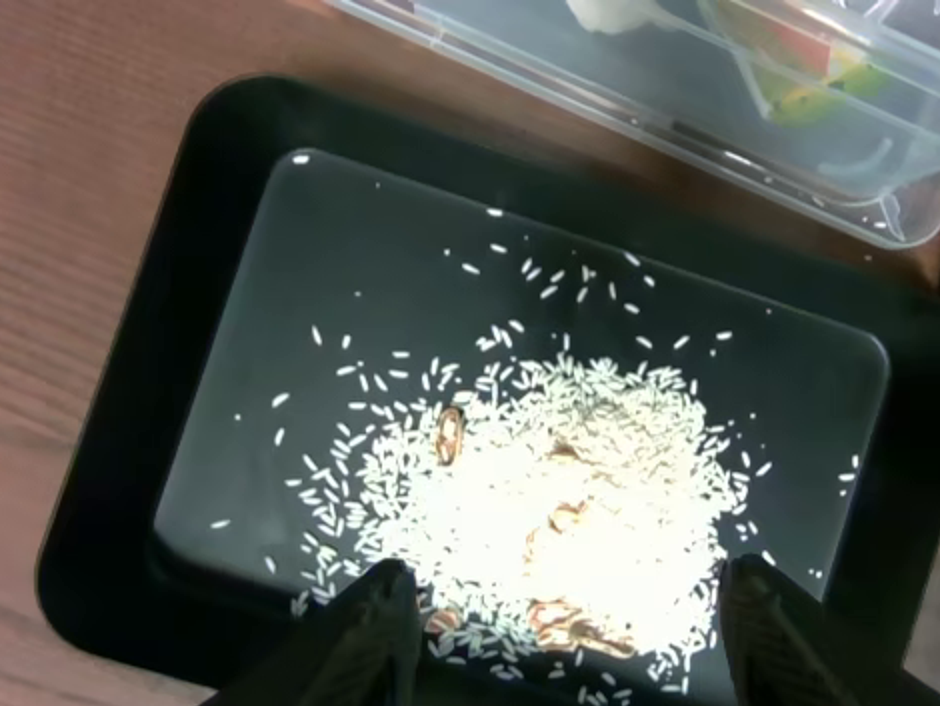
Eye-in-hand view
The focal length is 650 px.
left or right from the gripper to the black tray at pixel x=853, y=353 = Right
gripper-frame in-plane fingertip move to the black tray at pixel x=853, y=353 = Right 11 cm, down 4 cm
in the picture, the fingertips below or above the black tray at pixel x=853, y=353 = Below
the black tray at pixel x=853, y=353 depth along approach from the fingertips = 16 cm
